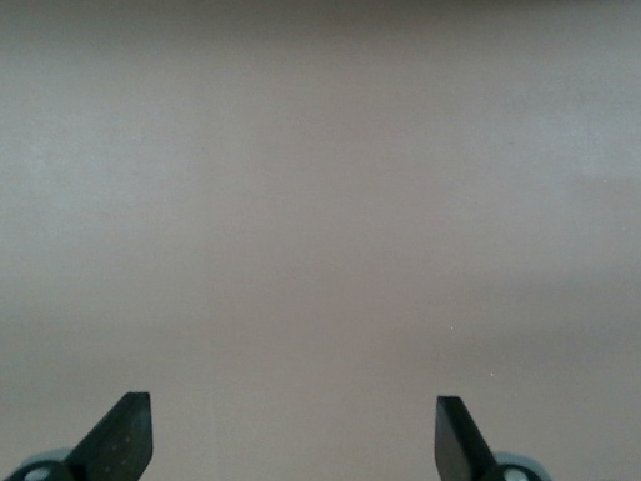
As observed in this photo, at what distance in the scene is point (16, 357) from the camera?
1.953 ft

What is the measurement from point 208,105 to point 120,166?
12.8 centimetres

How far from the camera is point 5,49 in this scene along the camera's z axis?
570mm

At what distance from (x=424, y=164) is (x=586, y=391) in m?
0.35

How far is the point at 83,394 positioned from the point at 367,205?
0.42 meters

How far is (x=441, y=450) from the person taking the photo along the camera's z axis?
0.14 m

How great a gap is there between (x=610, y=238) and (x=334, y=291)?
35.0 centimetres

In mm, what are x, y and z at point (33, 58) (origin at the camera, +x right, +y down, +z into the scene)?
(-341, -217, 571)

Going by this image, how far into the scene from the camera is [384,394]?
60.0 centimetres

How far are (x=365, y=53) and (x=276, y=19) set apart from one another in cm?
11.3

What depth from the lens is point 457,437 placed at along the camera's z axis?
122 mm

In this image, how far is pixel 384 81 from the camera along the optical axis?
1.891 ft

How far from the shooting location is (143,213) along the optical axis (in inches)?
23.05

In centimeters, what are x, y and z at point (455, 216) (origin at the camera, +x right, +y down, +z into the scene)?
(16.5, -2.9, 58.8)

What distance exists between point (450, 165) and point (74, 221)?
46.0 cm

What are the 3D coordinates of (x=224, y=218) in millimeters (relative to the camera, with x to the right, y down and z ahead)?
(-116, -27, 587)

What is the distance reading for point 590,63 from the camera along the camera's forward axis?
1.889ft

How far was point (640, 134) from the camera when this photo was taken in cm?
58.2
